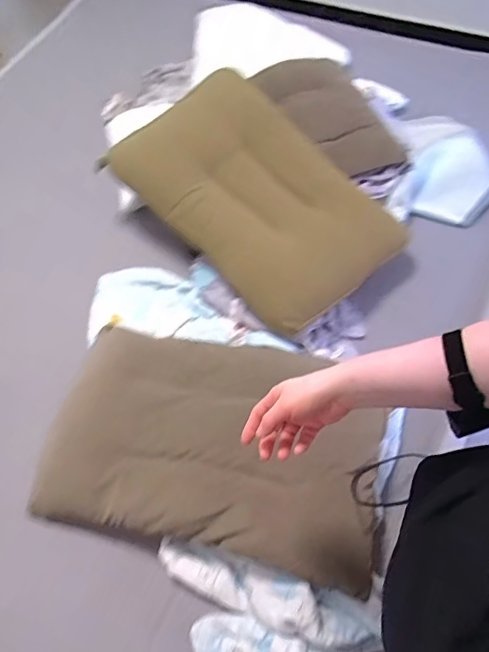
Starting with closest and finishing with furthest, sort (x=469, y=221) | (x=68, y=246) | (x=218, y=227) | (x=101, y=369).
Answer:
(x=101, y=369)
(x=218, y=227)
(x=469, y=221)
(x=68, y=246)

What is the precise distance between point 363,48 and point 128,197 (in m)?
0.894

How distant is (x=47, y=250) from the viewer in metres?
1.409

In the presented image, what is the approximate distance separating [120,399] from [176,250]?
532mm

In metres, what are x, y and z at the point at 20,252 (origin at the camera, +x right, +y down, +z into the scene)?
(-0.655, -0.216, 1.392)

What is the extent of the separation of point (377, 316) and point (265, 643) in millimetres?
703

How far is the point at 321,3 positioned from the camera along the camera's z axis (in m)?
2.435

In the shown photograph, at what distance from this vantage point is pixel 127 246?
56.17 inches

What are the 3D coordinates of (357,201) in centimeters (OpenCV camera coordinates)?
(26.6, -29.4, 111.8)

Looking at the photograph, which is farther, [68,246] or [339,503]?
[68,246]

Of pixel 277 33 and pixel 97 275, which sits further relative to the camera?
pixel 277 33

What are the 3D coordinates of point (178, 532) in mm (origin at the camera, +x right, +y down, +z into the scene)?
(-118, 368, 843)

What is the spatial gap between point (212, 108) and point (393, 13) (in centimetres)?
187.6

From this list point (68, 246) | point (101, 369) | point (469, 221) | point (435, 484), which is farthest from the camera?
point (68, 246)

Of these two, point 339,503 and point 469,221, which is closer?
point 339,503

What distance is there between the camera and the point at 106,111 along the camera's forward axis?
4.915ft

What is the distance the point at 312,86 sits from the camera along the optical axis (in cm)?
127.2

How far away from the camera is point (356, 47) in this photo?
1.498 metres

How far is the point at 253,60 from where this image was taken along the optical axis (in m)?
1.783

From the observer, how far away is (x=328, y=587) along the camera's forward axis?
30.35 inches

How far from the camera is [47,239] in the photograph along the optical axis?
4.584 ft

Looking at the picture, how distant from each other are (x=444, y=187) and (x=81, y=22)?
4.733ft

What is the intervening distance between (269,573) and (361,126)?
3.325ft
